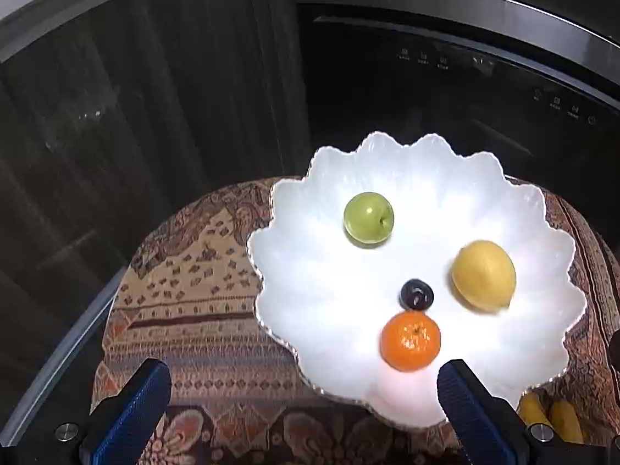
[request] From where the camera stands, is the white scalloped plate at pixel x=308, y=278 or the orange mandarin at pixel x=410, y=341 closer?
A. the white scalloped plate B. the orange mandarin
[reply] B
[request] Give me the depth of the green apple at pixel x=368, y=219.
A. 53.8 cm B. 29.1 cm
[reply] B
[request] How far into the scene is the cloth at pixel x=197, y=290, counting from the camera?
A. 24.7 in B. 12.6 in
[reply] B
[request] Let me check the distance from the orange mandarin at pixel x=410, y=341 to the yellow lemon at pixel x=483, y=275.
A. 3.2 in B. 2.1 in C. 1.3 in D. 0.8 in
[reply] A
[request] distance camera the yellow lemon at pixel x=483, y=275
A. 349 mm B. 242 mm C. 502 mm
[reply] B
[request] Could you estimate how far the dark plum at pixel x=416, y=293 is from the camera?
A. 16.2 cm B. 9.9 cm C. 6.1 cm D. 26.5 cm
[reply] D
